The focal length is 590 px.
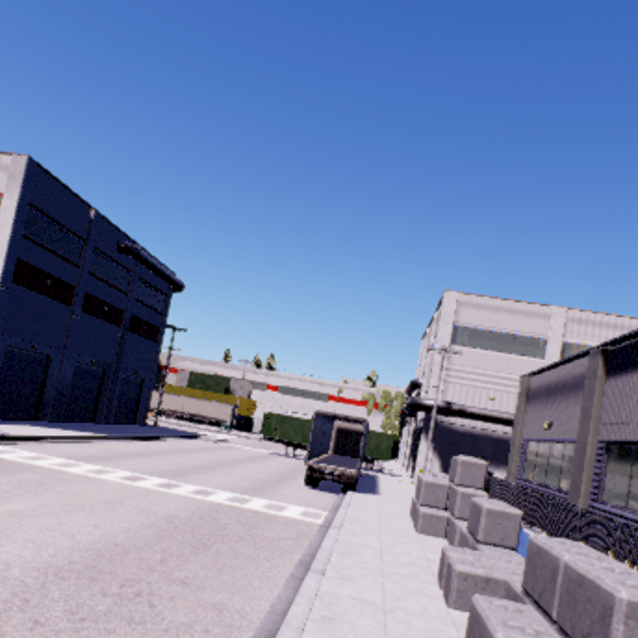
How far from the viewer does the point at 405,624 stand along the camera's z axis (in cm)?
962

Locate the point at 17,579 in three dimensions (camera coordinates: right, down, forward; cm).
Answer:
(-486, 423, 904)

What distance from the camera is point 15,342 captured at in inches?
1365

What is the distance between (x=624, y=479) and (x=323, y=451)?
27.2 metres

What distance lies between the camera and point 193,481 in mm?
24594

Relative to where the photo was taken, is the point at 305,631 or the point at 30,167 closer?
the point at 305,631

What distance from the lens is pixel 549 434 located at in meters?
19.7

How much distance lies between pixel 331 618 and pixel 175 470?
19.5 metres

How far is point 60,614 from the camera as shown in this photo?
26.1 feet

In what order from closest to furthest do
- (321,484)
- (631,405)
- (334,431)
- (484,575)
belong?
(484,575), (631,405), (321,484), (334,431)

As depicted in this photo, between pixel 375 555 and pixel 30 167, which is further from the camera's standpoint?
pixel 30 167

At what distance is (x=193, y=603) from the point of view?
9447 mm

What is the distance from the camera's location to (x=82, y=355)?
4203cm

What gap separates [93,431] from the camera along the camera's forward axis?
37955 mm

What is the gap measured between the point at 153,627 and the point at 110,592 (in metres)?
1.52

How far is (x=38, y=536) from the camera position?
1171 centimetres

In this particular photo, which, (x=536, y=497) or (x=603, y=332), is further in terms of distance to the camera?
(x=603, y=332)

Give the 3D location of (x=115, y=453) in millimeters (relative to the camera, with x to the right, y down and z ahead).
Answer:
(-10484, 7062, 29736)

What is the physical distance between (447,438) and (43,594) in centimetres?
3861

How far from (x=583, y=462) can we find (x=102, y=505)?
13110mm

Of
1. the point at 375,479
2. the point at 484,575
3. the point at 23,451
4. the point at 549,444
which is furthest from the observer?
the point at 375,479

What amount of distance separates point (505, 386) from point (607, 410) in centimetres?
3040

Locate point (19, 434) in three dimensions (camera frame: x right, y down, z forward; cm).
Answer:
(-1443, 570, 2770)
